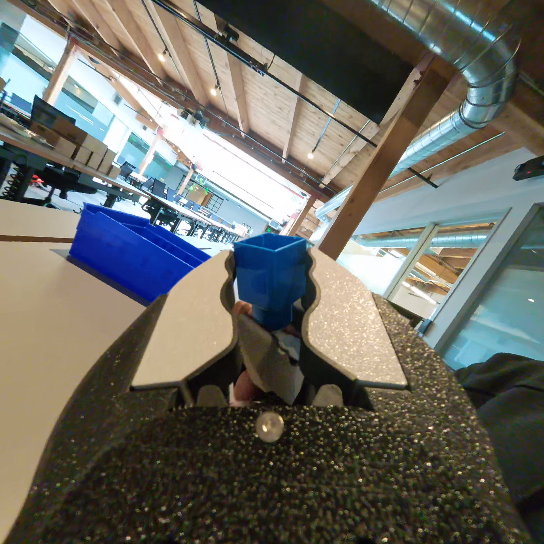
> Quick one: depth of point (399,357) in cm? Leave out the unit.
7.0
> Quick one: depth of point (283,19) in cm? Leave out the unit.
181.9
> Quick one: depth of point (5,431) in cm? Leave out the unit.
15.9
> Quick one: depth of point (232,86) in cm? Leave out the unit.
416.5
